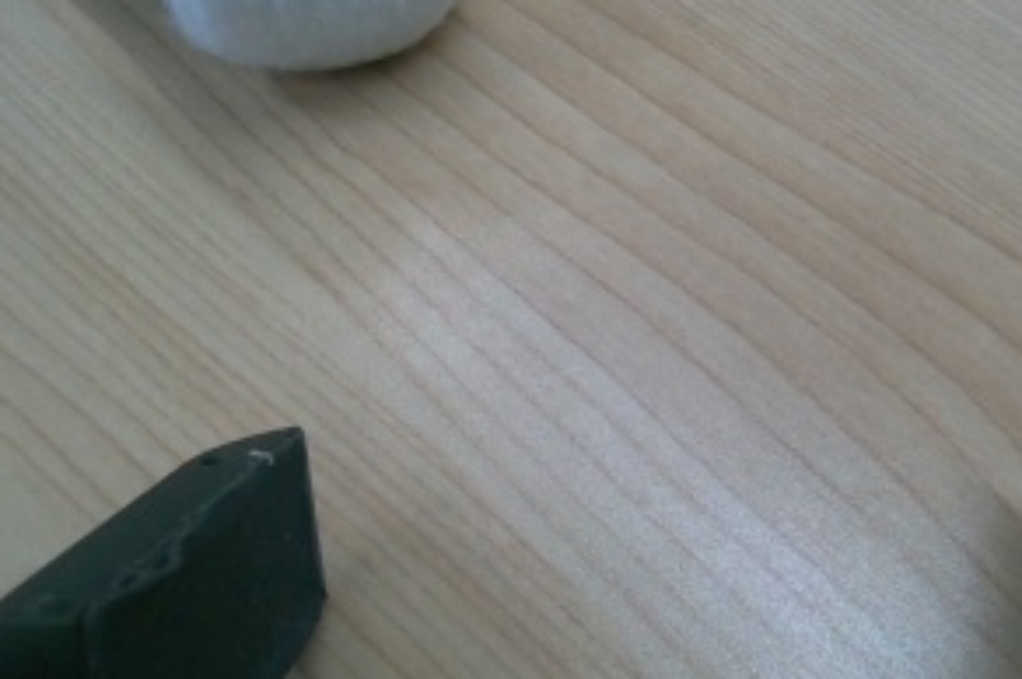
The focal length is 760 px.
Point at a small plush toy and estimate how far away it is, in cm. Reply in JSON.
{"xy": [267, 29], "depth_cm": 11.8}
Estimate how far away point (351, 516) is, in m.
0.102
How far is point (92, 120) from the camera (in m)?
0.135
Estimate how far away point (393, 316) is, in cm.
11.6
